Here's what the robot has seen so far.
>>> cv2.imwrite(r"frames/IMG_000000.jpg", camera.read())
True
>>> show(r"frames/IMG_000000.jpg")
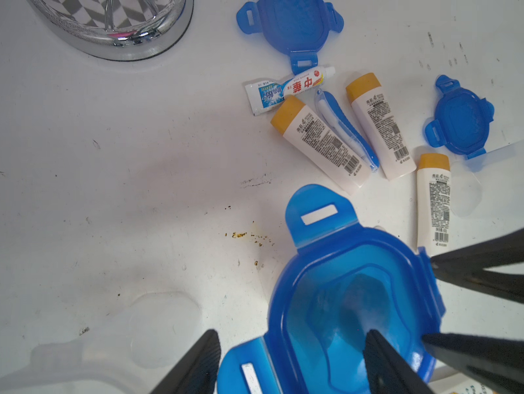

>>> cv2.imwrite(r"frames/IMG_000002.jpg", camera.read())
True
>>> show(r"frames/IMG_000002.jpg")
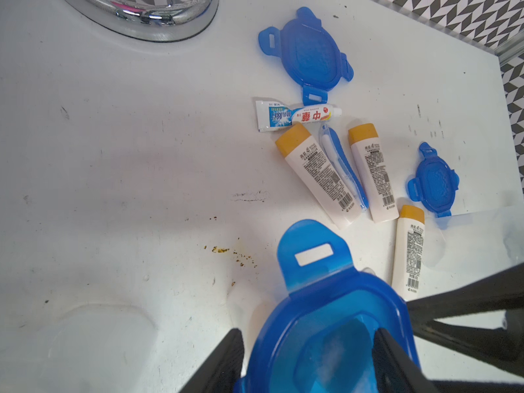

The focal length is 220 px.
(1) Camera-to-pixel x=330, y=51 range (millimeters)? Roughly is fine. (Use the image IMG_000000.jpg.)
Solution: 280
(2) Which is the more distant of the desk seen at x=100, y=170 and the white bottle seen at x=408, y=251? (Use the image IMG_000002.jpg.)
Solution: white bottle
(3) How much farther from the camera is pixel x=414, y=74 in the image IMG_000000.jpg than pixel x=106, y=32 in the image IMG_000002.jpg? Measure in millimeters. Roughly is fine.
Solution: 64
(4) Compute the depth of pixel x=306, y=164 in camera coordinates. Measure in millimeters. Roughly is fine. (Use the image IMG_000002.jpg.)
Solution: 235
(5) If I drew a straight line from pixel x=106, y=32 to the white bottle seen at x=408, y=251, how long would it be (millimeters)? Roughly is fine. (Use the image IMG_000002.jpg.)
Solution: 377
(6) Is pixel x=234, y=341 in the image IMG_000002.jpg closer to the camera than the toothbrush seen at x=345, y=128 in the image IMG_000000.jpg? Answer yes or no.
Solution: yes
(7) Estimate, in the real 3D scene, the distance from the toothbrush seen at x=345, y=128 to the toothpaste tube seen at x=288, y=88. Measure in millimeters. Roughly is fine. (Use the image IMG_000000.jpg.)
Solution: 77
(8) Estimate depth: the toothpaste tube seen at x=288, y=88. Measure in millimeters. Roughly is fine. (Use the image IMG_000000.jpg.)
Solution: 248
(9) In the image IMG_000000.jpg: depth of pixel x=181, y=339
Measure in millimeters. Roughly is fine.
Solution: 213
